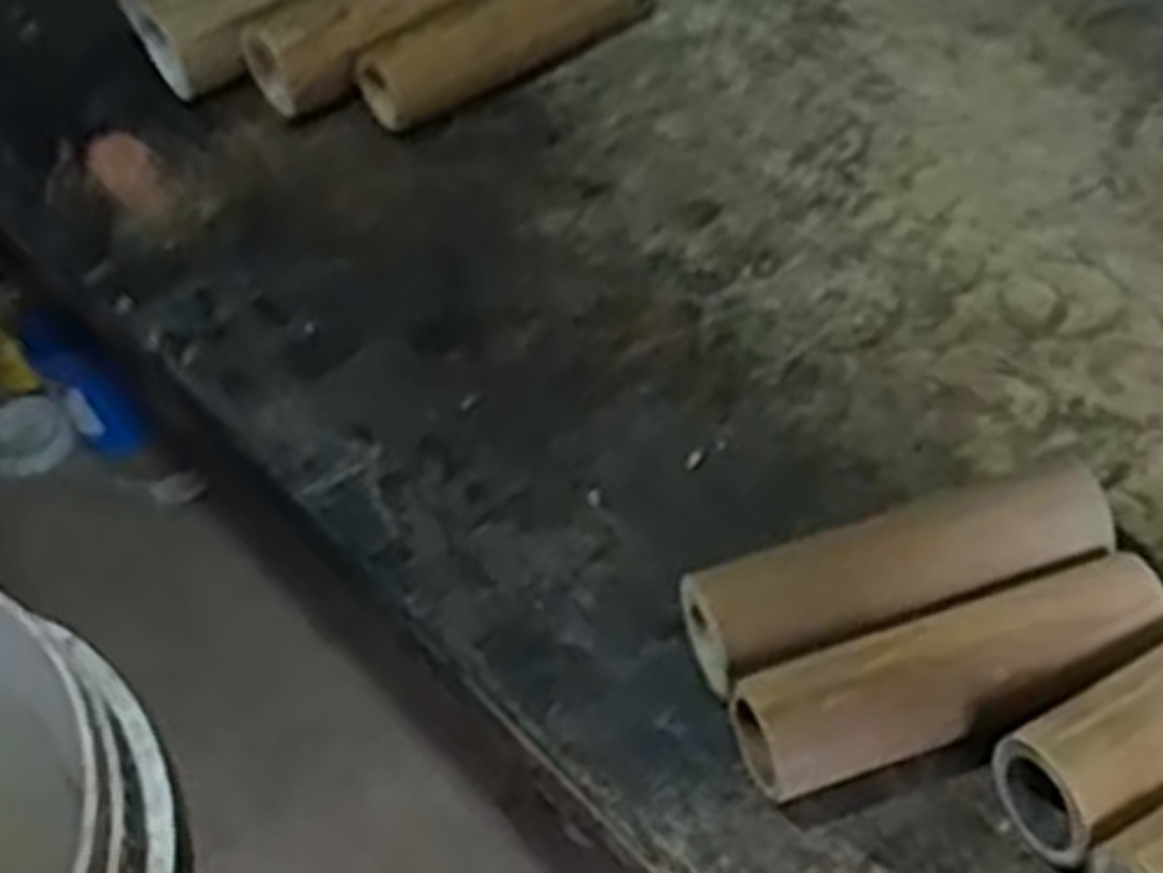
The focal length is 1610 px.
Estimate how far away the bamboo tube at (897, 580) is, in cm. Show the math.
Endpoints: (691, 645), (1102, 486)
Physical span ≈ 18.8 cm
Span in the image = √((1102 - 691)² + (645 - 486)²) = 441 px
Distance from the camera = focal length · physical span / span in the image = 1610 · 18.8 / 441 = 68.6 cm
